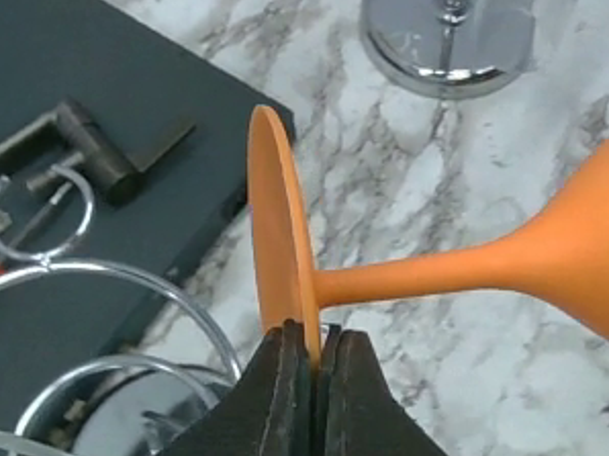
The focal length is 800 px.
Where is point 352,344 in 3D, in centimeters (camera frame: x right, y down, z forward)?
(0.8, 1.9, 13.0)

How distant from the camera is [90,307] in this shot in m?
0.53

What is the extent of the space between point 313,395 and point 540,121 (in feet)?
1.74

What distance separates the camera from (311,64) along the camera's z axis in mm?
648

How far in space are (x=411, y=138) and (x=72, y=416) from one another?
12.35 inches

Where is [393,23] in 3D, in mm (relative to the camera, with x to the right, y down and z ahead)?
(71, -162, 636)

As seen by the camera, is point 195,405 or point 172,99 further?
point 172,99

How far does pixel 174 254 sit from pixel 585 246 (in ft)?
1.34

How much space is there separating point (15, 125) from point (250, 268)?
19.8cm

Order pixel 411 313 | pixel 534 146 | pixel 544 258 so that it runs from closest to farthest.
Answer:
pixel 544 258, pixel 411 313, pixel 534 146

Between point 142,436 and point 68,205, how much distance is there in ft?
0.54

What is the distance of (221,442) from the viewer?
9.1 centimetres

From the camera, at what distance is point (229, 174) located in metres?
0.56

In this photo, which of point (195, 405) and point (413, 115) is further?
point (413, 115)

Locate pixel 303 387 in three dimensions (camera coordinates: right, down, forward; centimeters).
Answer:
(0.0, 2.4, 11.9)

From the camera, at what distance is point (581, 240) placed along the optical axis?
0.16 metres

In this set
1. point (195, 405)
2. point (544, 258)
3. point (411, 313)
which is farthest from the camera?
point (411, 313)

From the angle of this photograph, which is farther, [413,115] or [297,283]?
[413,115]

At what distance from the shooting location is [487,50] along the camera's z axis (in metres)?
0.62

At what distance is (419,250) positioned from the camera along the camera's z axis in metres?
0.58

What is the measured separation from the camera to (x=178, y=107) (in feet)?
1.93

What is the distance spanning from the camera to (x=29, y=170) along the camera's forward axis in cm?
57.0

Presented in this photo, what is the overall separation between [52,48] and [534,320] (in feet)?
1.34
